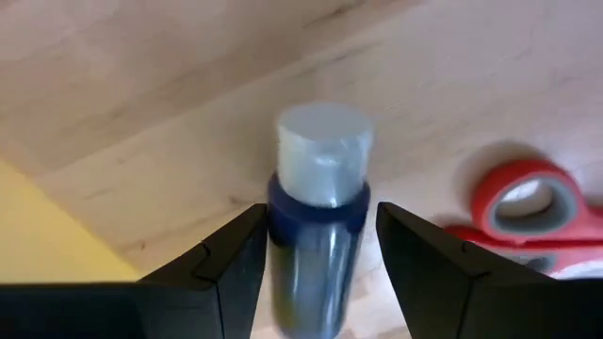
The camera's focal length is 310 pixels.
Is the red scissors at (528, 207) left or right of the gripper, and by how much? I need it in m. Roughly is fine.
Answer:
right by 0.09
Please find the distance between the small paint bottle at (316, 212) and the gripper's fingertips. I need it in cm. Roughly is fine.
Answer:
2
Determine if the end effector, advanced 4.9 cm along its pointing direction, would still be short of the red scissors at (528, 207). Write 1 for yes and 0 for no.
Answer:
0
